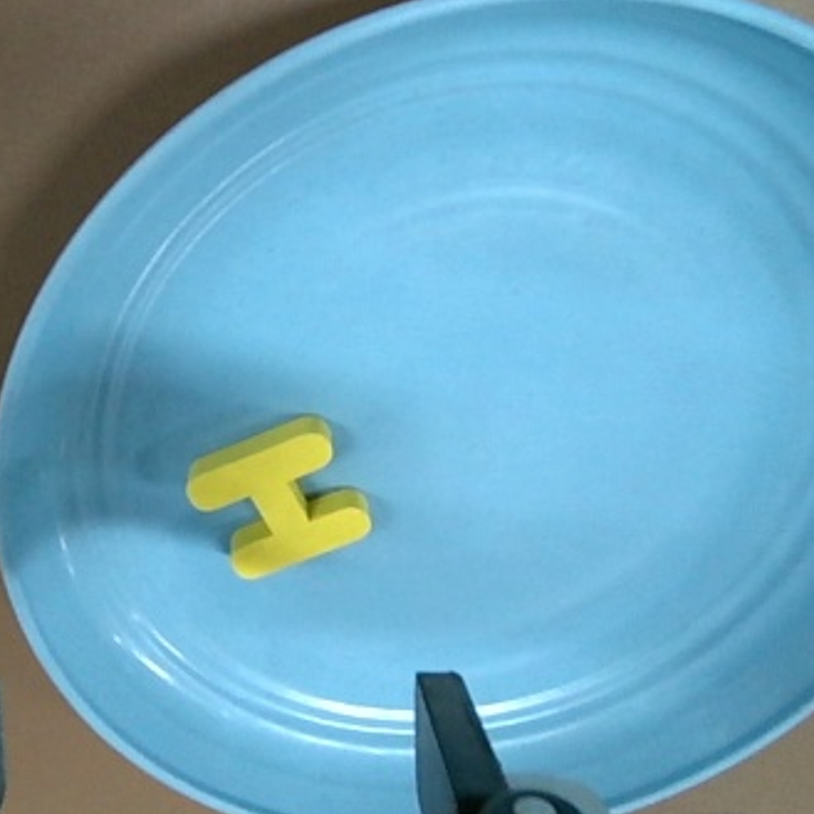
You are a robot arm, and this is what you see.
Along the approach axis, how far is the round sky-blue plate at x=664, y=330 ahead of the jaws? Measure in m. 0.036 meters
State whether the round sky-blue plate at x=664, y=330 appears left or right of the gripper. right
